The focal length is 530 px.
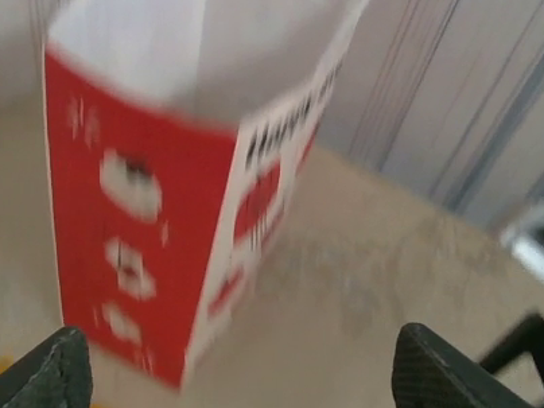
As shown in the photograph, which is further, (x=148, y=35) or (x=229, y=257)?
(x=148, y=35)

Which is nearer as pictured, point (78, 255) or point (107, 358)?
point (78, 255)

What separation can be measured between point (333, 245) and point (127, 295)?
26.0cm

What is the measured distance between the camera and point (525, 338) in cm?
27.6

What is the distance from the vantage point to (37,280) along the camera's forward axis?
1.465 feet

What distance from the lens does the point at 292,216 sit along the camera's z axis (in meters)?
0.566

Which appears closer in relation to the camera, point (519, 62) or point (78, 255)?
point (78, 255)

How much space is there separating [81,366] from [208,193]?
0.552ft

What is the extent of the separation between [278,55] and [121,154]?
20.0cm

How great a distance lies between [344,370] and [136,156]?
28.6 cm

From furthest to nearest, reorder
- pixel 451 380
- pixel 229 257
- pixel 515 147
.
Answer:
1. pixel 515 147
2. pixel 229 257
3. pixel 451 380

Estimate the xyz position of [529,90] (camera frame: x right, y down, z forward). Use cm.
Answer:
(27.2, -12.0, 56.7)

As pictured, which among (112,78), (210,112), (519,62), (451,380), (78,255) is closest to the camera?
(451,380)

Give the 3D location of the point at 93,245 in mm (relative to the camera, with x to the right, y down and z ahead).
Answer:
(-113, 26, 326)

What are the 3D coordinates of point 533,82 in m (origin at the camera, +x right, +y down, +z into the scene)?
(0.274, -0.128, 0.560)

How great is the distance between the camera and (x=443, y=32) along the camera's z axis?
0.575 meters

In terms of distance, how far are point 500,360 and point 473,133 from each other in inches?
15.66

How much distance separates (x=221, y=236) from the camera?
0.278m

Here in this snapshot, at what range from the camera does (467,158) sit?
2.114ft

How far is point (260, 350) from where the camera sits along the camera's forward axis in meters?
0.450

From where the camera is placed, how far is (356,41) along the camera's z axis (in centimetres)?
62.8

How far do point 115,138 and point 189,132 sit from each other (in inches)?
1.76

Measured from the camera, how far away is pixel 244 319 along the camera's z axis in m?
0.468
